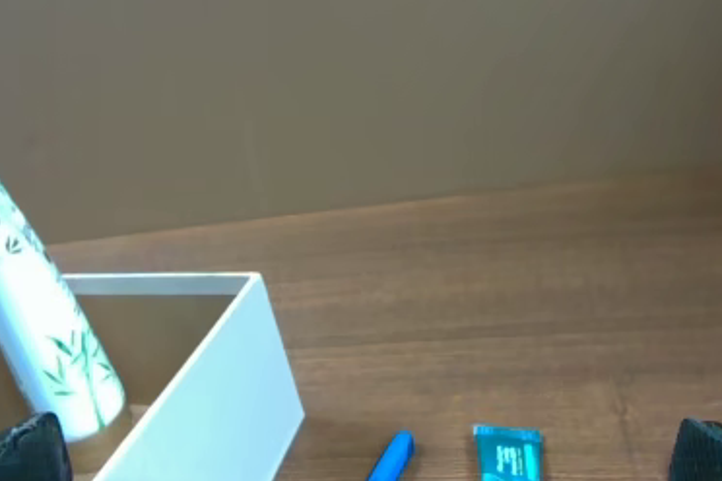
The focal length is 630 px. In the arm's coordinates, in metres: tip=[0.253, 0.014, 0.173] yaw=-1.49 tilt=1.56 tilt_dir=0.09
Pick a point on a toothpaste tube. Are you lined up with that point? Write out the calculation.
Toothpaste tube: at (511, 447)
Going straight down, the gripper lands: below the picture
Error right in the picture: about 0.033 m
Error up in the picture: about 0.167 m
Picture right, in the arm's axes = (cos(yaw), sin(yaw)) = (cos(-1.49), sin(-1.49)) = (0.081, -0.997)
Picture up, in the arm's axes = (-sin(yaw), cos(yaw)) = (0.997, 0.081)
Move = error right * picture right + error up * picture up = 0.033 * (0.081, -0.997) + 0.167 * (0.997, 0.081) = (0.169, -0.019) m
Goal = tip + move = (0.253, 0.014) + (0.169, -0.019) = (0.422, -0.005) m
Length of the move = sqrt(0.169^2 + (-0.019)^2) = 0.170 m
Lined up (within 0.02 m)? 0.170 >= 0.02, so no
